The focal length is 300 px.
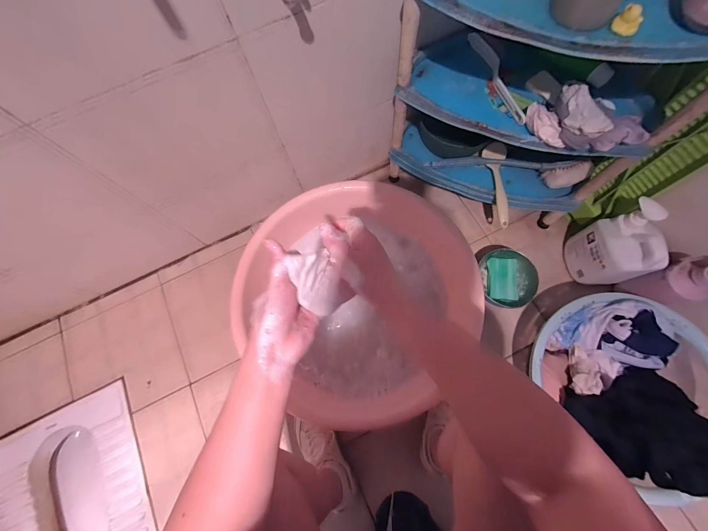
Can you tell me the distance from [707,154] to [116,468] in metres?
1.38

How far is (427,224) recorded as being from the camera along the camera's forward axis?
770 mm

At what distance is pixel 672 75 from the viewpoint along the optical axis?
51.4 cm

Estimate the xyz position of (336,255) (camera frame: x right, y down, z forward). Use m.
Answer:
(-0.019, -0.011, 0.322)

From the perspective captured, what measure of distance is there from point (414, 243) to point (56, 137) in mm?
725

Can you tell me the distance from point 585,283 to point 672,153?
32.3cm

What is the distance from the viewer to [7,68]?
38.5 centimetres

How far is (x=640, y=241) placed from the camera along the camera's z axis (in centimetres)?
63.8

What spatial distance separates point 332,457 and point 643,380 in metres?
0.67

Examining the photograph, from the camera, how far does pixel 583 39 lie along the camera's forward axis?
0.38 metres

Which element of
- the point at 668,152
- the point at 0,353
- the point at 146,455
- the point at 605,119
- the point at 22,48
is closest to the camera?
the point at 22,48

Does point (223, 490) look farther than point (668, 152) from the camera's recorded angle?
No

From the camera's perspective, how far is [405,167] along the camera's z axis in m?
0.80

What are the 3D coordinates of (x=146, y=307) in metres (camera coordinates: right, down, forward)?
(-0.590, 0.120, 0.845)

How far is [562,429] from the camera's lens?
0.24 metres

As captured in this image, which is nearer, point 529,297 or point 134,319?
point 529,297

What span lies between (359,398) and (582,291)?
2.059 feet

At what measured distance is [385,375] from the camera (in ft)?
2.28

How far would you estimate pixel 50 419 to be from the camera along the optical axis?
2.563ft

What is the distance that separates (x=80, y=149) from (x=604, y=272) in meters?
1.09

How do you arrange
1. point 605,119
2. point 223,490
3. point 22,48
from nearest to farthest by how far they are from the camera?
point 223,490, point 22,48, point 605,119

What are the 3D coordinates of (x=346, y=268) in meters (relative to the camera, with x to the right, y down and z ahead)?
(-0.008, 0.003, 0.318)

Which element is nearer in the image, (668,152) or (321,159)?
(668,152)
